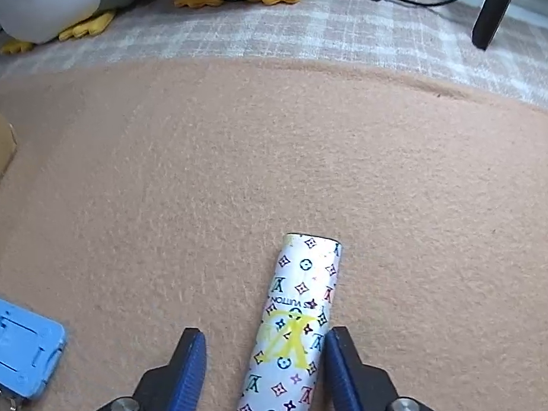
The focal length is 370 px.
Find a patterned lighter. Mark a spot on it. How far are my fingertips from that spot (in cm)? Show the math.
Where the fingertips would meet: at (267, 345), depth ≈ 12.9 cm
Patterned lighter: at (280, 381), depth ≈ 11.0 cm
Ahead = object depth - fingertip depth = 11.0 - 12.9 = -1.9 cm
Right of the fingertips ≈ 0.4 cm
Down from the fingertips ≈ 0.7 cm
Straight-line distance = √(ahead² + right² + down²) = √((-1.9)² + 0.4² + 0.7²) = 2.1 cm
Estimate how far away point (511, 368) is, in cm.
11.3
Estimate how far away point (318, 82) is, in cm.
19.0
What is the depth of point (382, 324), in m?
0.128
